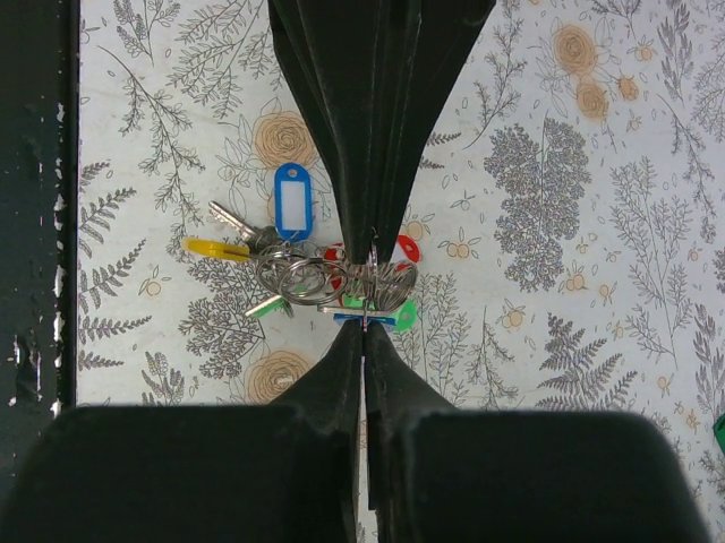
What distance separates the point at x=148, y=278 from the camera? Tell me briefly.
The depth is 24.6 centimeters.
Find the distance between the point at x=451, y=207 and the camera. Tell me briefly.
The depth is 29.9 centimeters.
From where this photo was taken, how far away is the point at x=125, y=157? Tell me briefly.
Close to 24.6 centimeters.
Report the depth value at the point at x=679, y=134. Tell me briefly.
Its depth is about 36.0 centimeters.
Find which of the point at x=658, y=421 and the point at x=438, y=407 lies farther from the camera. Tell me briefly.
The point at x=658, y=421 sits farther back.
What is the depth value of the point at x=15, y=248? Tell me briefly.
Depth: 22.8 centimeters.
